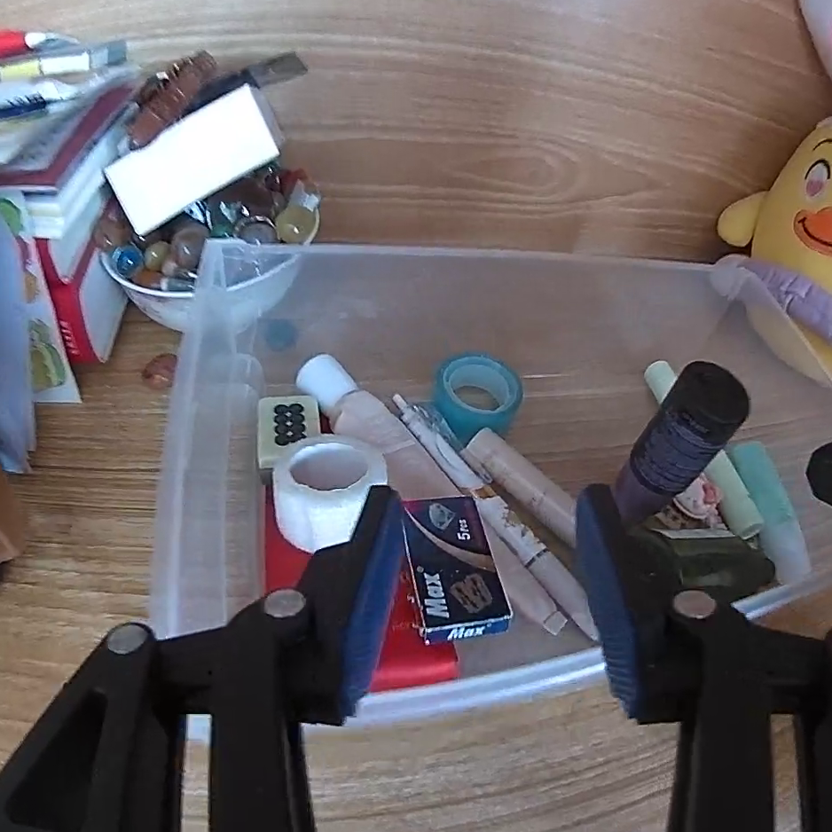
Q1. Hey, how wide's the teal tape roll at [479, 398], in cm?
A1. Roughly 4.2 centimeters.

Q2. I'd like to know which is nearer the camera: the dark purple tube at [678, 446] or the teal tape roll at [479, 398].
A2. The dark purple tube.

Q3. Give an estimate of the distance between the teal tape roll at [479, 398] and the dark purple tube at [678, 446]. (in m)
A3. Roughly 0.106 meters.

